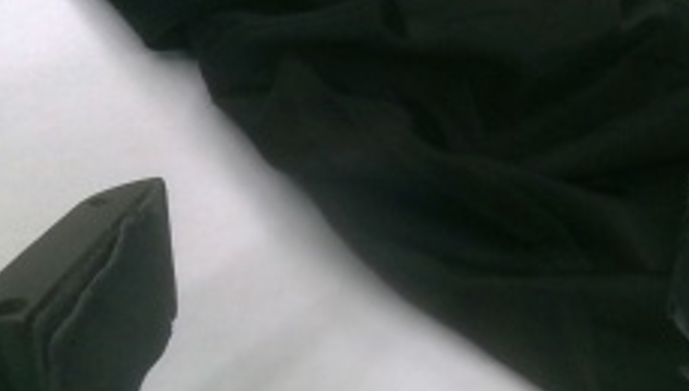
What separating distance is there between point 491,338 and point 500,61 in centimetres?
9.1

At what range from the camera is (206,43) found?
0.194m

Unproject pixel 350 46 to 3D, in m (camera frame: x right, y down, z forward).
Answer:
(0.002, -0.046, 0.201)

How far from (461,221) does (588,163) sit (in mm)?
51

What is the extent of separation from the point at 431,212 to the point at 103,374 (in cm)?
11.9

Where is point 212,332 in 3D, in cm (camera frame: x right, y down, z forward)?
(-3.1, 3.2, 15.7)

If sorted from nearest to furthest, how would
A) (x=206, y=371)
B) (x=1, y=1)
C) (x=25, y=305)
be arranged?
(x=25, y=305) → (x=206, y=371) → (x=1, y=1)

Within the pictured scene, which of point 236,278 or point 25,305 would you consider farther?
point 236,278

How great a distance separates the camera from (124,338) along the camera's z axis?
8.2cm

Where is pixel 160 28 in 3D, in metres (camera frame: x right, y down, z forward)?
(-0.055, -0.050, 0.194)

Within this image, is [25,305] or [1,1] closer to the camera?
[25,305]

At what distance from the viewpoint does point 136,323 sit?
0.086 meters

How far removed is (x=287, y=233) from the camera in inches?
6.85

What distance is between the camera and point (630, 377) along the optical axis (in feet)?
0.551

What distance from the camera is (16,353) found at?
0.063 metres

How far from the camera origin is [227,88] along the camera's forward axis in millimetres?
189

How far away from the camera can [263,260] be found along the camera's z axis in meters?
0.169

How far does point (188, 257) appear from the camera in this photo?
0.165 metres

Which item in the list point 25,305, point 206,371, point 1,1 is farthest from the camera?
point 1,1

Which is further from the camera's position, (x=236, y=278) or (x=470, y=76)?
(x=470, y=76)

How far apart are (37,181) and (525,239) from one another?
0.131 m

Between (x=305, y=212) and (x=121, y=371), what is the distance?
99 mm

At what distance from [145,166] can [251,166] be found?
28 millimetres
